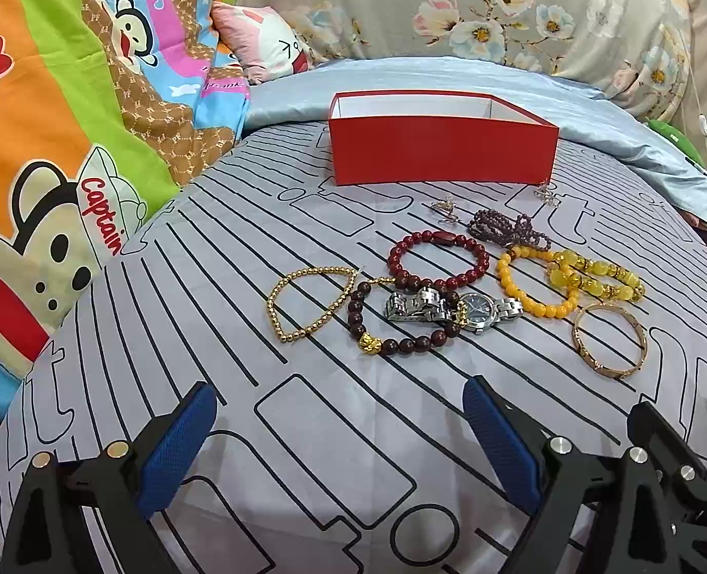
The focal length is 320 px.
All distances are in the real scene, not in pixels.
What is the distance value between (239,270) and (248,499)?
0.15m

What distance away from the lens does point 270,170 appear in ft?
1.09

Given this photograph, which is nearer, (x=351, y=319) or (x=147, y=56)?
(x=351, y=319)

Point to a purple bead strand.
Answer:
(507, 226)

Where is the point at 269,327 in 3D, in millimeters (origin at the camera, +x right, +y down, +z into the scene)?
(-46, 22, 170)

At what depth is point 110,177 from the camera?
23.3cm

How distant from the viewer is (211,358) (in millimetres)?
155

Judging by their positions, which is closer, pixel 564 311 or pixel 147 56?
pixel 564 311

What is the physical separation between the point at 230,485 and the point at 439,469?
0.09m

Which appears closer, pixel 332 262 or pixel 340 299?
pixel 340 299

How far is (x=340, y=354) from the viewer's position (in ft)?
0.51

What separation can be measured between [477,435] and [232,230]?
0.23 m

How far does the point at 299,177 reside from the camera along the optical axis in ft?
1.03

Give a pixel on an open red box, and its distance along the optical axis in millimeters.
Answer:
[442,148], 264 millimeters

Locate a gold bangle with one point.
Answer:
(608, 339)

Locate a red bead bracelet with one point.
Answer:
[437, 262]

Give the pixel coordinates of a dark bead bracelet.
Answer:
[391,336]

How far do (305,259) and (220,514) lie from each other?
162mm

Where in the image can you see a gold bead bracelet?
[311, 302]

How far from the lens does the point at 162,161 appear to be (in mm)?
361

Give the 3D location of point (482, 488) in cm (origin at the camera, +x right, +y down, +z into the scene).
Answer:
(5.2, 7.8, 9.9)

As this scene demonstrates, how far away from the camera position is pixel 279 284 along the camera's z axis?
0.19 metres

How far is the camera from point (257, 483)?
0.351ft
